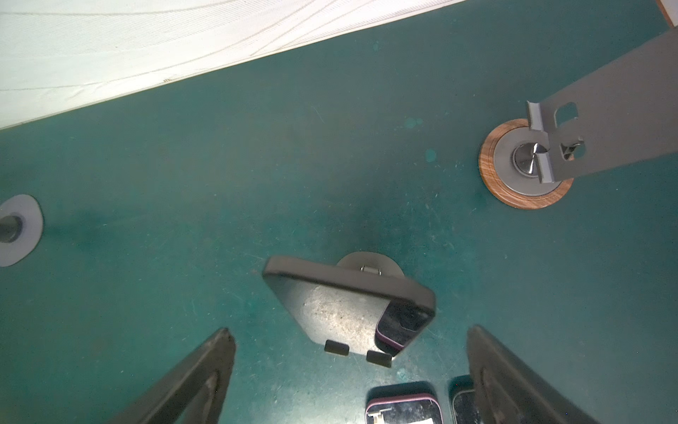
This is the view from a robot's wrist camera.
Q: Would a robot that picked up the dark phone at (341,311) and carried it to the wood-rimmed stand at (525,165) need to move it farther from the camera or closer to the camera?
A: farther
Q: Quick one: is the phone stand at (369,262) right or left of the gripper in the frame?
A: right
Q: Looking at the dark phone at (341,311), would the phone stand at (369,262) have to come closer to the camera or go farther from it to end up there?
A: closer
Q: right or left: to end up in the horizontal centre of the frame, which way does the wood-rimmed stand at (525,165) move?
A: left
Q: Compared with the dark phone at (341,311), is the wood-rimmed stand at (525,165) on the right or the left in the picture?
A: right
